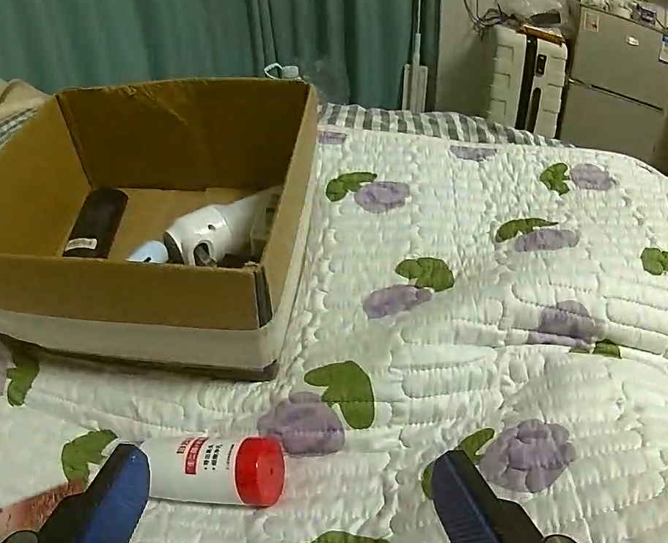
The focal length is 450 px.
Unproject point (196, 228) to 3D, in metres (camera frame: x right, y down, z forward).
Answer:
(-0.092, -0.030, 0.295)

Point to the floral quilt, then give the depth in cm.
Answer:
(550, 498), 14.8 cm

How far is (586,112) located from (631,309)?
1.52 metres

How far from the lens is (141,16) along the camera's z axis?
133.3 centimetres

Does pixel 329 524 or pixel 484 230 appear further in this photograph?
pixel 484 230

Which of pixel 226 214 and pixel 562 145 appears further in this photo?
pixel 562 145

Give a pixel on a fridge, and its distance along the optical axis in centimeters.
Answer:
(616,81), 129.7 centimeters

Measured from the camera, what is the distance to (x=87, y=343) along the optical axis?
23.9 centimetres

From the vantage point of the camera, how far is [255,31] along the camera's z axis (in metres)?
2.03

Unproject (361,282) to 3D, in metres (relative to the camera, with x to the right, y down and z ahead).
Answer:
(0.019, 0.007, 0.313)

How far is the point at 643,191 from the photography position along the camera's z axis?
13.16 inches

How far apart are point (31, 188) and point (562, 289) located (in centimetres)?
38.2

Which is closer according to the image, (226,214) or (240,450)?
(240,450)

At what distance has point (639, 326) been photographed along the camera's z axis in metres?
0.24

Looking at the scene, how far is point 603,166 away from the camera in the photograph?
372mm

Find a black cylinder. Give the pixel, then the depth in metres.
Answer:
[94, 223], 0.334 metres

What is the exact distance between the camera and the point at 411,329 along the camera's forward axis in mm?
248

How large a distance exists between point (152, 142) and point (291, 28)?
6.559 feet

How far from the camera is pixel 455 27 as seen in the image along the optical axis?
69.22 inches

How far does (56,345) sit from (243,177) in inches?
8.06

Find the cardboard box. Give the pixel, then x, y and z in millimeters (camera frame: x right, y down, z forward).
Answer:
(100, 285), at (-112, 5, 198)
